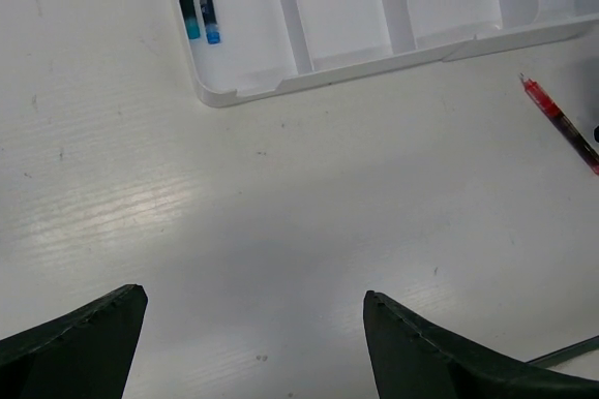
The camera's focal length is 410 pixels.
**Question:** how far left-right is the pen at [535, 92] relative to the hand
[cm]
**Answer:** Roughly 23.3 centimetres right.

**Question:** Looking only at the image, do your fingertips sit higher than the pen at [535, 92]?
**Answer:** No.

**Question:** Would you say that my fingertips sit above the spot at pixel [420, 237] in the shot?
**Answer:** No.

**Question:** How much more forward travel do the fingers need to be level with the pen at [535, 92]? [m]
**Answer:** Close to 0.245 metres.

